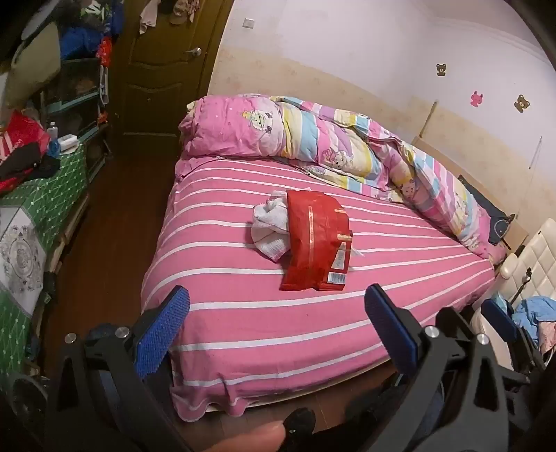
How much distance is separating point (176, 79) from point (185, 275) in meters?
1.613

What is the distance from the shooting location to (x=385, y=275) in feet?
1.598

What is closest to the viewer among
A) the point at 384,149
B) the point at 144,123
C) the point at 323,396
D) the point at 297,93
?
the point at 323,396

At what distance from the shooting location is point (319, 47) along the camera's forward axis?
52.24 inches

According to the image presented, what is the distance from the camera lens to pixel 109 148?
134.4 cm

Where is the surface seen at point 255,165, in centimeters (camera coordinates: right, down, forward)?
(-7.3, -21.7, 73.8)

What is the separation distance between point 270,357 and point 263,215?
25.0 centimetres

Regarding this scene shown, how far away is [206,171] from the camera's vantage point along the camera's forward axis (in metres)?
0.624

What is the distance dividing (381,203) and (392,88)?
5.909 ft

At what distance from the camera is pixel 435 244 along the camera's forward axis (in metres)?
0.736

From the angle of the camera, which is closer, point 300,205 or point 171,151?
point 300,205

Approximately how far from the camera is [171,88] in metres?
1.258

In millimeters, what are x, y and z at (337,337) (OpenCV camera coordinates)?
(114, 207, 351)

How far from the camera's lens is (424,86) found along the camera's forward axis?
5.103 feet

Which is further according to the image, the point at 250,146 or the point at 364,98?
the point at 364,98

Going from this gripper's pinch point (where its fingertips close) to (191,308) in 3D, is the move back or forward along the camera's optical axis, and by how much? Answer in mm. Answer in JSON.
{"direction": "forward", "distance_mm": 176}

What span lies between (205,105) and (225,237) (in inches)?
22.60

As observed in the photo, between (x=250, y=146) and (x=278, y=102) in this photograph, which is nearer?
(x=250, y=146)

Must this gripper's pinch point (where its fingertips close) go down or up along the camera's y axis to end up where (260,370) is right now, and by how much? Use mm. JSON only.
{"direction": "down", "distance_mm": 191}

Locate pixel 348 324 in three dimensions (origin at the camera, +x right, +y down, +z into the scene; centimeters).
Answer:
(14.0, 19.0, 37.1)

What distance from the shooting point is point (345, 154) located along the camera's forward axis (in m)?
0.805

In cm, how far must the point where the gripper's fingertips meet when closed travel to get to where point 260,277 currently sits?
25.9

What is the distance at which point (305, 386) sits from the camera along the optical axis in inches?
12.57

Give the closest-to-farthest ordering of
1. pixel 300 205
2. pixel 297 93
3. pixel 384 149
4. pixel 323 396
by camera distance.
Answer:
pixel 300 205 → pixel 323 396 → pixel 384 149 → pixel 297 93

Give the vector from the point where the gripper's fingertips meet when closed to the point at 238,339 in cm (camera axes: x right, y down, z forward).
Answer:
(-5.9, 14.0, 16.6)

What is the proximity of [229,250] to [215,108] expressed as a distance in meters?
0.579

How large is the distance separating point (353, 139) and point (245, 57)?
3.939 feet
